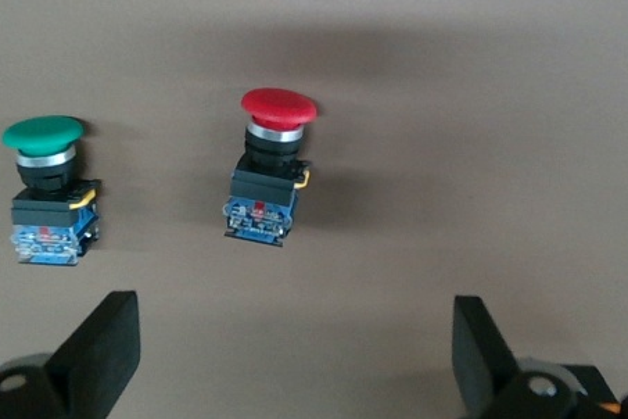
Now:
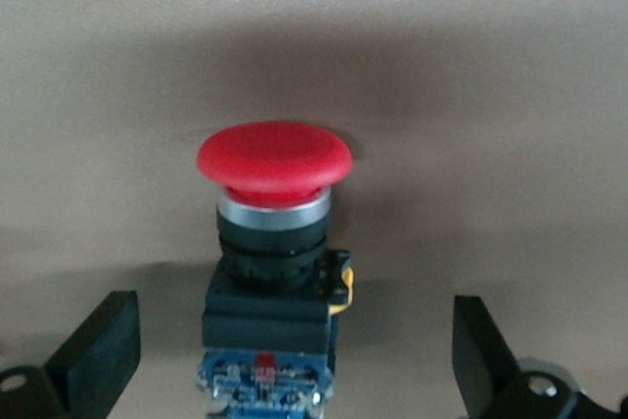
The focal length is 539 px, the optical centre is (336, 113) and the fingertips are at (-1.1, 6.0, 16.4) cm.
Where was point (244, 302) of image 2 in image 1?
[253, 175]
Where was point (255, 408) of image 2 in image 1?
[250, 231]
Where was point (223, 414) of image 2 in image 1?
[234, 232]
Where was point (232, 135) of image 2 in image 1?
[259, 92]
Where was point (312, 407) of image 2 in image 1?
[279, 234]
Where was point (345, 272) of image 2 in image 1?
[305, 171]
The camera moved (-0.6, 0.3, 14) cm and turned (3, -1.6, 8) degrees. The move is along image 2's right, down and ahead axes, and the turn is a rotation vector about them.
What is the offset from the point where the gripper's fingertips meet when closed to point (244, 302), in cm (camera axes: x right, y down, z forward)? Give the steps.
Match in image 1: (253, 175)
Lens distortion: small
With the camera's turn undone = (253, 175) rotated by (-3, 1.6, -8) degrees = (279, 213)
Parallax in y = 213 - 302 = -89 px
Pixels from centre = 213 - 113 = 100 px
Depth = (focal length × move down - pixels from centre × move ahead) / parallax = (539 × 0.3 - 100 × 14) / (-89) = (161.7 - 1400) / (-89) = -1238.3 / (-89) = 13.9 cm
Right of the camera = (x - centre x) × depth / focal length = (244 - 336) × 13.9 / 539 = -2.4 cm
Down from the camera = (y - centre y) × depth / focal length = (302 - 113) × 13.9 / 539 = 4.9 cm
From the fingertips = (right, down, depth) - fingertips = (-2.4, 4.9, 13.9) - (-1.1, 6.0, 16.4) = (-1.3, -1.1, -2.5) cm
Would closing now pinch that exact spot? maybe
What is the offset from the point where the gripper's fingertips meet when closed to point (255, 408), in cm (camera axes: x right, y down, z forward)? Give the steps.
Match in image 1: (250, 231)
Lens distortion: small
With the camera's turn undone = (250, 231) rotated by (-3, 1.6, -8) degrees = (284, 270)
Parallax in y = 270 - 408 = -138 px
Pixels from centre = 270 - 113 = 157 px
Depth = (focal length × move down - pixels from centre × move ahead) / parallax = (539 × 0.3 - 157 × 14) / (-138) = (161.7 - 2198) / (-138) = -2036.3 / (-138) = 14.8 cm
Right of the camera = (x - centre x) × depth / focal length = (255 - 336) × 14.8 / 539 = -2.2 cm
Down from the camera = (y - centre y) × depth / focal length = (408 - 113) × 14.8 / 539 = 8.1 cm
From the fingertips = (right, down, depth) - fingertips = (-2.2, 8.1, 14.8) - (-1.1, 6.0, 16.4) = (-1.1, 2.1, -1.6) cm
Would closing now pinch that exact spot? no
